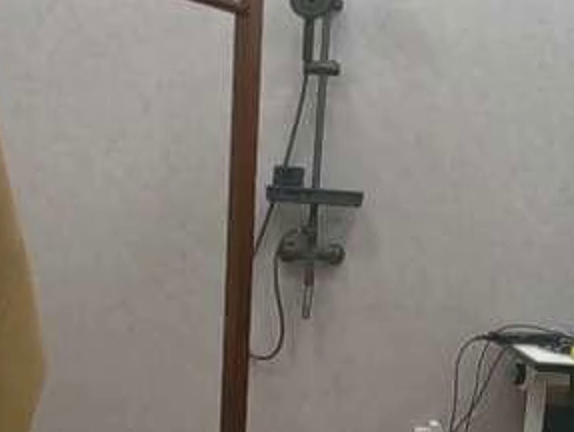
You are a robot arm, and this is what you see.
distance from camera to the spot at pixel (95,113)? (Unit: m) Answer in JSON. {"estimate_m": 2.404}
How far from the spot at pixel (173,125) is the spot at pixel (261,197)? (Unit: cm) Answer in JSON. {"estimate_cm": 33.2}
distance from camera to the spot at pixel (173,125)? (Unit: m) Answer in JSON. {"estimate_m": 2.389}
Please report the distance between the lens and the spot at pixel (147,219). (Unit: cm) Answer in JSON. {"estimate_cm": 238.8}
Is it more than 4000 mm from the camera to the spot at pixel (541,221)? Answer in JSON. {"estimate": false}
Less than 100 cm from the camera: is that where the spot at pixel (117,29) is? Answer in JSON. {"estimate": false}
